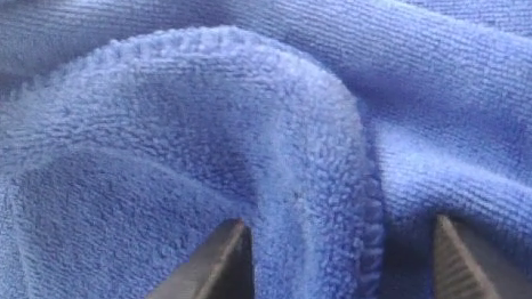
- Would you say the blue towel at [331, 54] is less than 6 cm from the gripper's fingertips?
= Yep.
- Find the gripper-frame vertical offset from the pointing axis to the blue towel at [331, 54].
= 4.0 cm up.
